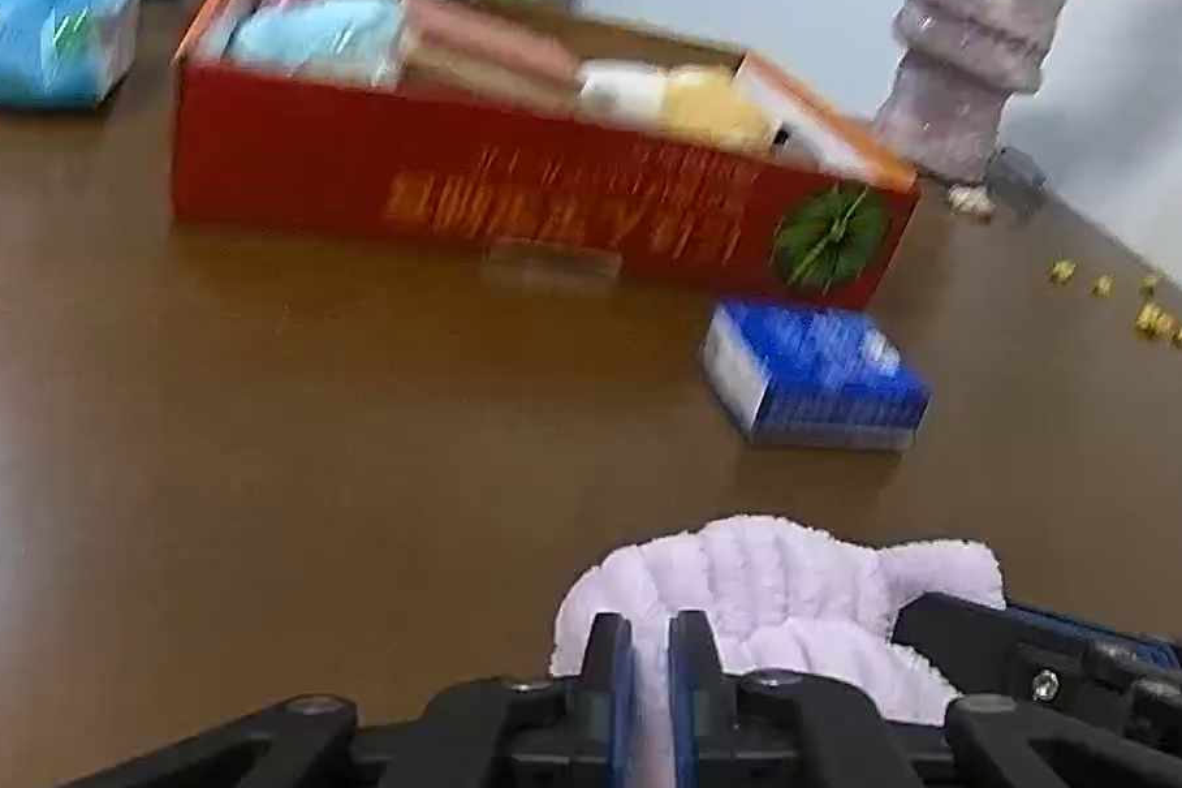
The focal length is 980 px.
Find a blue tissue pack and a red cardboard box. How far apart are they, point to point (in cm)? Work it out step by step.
Blue tissue pack: at (798, 377), depth ≈ 34.0 cm
Red cardboard box: at (414, 159), depth ≈ 35.8 cm
Difference across the image ≈ 16.5 cm
Depth difference = 35.8 − 34.0 = 1.8 cm
Total distance = √(difference across the image² + depth difference²) = √(16.5² + 1.8²) = 16.6 cm
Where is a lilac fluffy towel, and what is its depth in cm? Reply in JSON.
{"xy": [798, 599], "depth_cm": 17.9}
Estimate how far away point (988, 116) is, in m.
0.77
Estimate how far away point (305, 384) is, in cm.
29.1
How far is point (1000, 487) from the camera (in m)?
0.37
